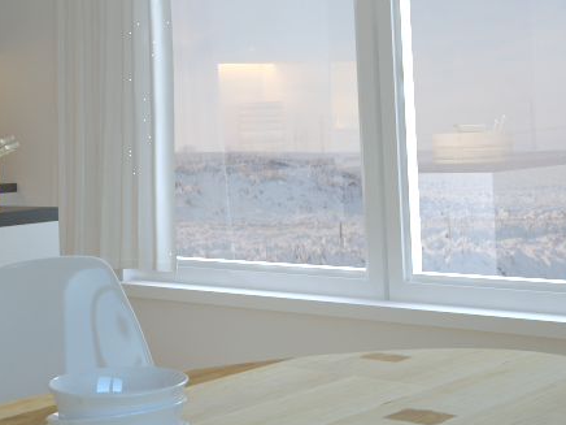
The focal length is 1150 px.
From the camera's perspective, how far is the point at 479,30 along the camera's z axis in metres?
3.67

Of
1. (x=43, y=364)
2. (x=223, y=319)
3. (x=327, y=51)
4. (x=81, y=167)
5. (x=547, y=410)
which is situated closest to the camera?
(x=547, y=410)

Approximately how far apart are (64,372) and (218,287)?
6.80 feet

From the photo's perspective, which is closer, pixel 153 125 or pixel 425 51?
pixel 425 51

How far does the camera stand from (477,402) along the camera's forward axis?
1.77 m

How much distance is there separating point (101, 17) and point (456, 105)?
170 centimetres

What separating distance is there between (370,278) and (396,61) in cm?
76

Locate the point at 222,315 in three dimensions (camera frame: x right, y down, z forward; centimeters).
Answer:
(-23, 38, 450)

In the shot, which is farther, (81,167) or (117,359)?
(81,167)

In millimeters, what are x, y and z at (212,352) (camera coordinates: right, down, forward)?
(-267, 529, 4560)

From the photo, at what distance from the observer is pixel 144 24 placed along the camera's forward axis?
461 cm

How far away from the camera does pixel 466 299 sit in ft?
12.4

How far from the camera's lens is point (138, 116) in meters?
4.61

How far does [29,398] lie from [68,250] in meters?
3.07

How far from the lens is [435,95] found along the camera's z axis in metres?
3.82

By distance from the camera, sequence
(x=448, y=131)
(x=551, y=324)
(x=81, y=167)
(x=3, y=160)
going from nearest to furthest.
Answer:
(x=551, y=324) < (x=448, y=131) < (x=81, y=167) < (x=3, y=160)

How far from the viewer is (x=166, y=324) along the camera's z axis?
4735mm

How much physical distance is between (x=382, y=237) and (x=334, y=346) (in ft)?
1.39

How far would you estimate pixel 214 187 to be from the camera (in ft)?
15.1

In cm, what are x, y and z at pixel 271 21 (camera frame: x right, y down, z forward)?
(-4, -72, 432)

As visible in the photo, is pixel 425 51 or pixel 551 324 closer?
pixel 551 324

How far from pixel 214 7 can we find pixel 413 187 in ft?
3.92

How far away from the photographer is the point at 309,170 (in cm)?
425
